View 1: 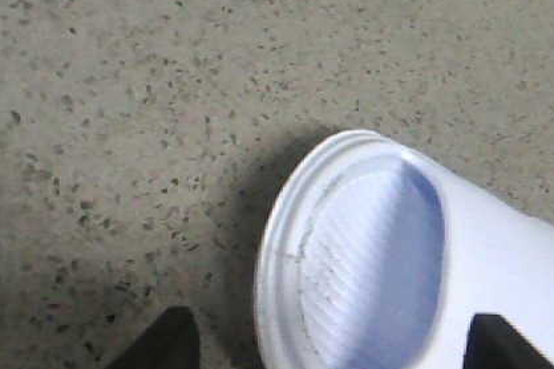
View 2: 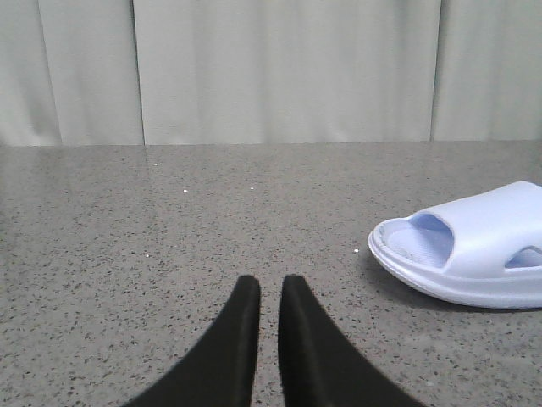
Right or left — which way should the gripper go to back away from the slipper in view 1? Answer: left
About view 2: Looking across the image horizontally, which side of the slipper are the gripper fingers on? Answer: left
